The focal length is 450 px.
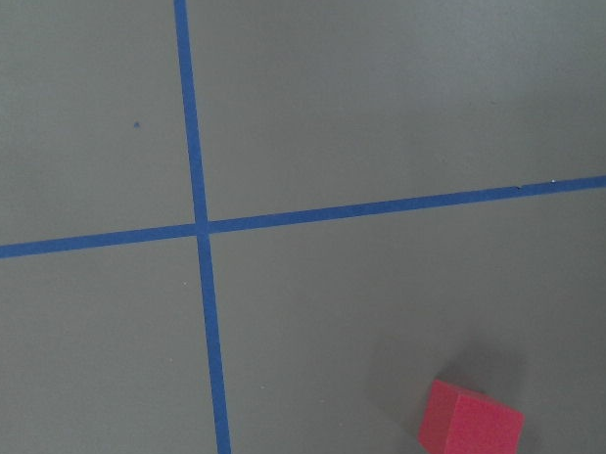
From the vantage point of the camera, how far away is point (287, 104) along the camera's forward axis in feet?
1.250

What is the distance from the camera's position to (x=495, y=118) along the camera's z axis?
391mm

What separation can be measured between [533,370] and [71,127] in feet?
1.393

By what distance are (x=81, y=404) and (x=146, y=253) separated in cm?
12.3

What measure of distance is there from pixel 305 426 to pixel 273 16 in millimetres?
339

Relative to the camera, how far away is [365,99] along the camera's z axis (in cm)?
38.6

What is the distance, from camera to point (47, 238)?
1.173 feet

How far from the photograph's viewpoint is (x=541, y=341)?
37.4 centimetres

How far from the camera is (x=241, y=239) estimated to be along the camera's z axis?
1.205 feet

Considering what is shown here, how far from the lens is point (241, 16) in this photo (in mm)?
386

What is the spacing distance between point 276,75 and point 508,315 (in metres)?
0.278

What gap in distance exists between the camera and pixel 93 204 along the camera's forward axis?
0.362 meters

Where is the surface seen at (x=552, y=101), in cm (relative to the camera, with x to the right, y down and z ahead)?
(21.9, -11.0, 39.6)

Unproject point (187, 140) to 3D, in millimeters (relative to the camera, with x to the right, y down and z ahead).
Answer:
(-94, -71, 372)

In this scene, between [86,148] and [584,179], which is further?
[584,179]

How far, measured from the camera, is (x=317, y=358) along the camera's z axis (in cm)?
36.2

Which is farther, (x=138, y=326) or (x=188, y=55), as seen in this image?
(x=188, y=55)

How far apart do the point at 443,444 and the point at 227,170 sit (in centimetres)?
26.0

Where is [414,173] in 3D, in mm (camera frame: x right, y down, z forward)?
(94, -45, 382)

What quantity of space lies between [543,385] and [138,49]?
0.435m

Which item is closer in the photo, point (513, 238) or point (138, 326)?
point (138, 326)
